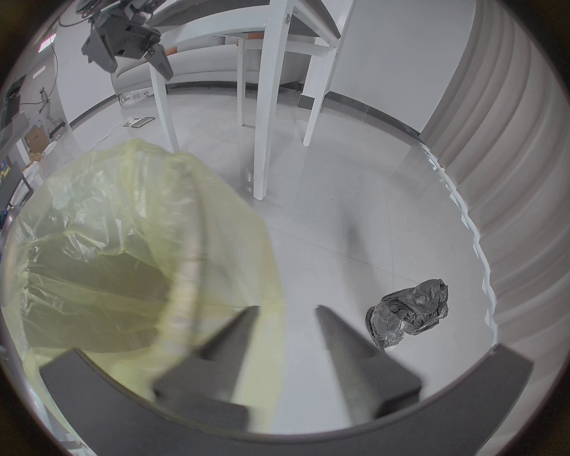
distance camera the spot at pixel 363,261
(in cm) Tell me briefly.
From the lens, the spot at pixel 363,261 is about 32.1 cm away.
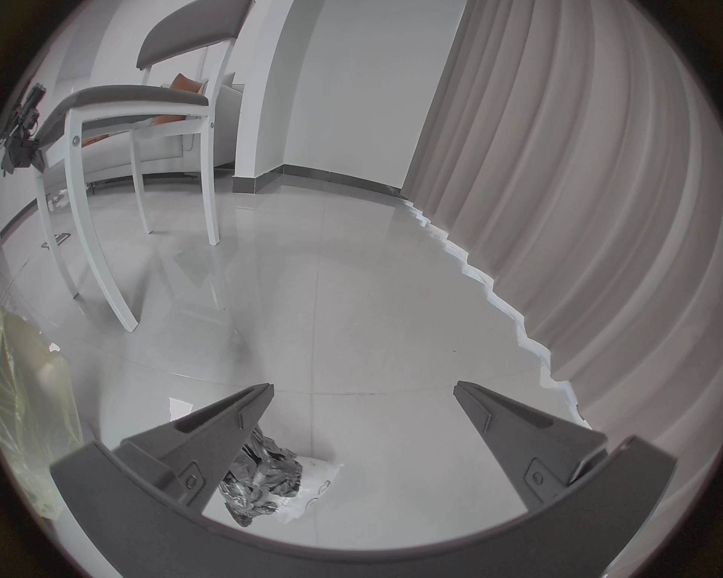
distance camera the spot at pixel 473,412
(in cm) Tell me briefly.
From the lens, the spot at pixel 473,412 is about 7.0 cm away.
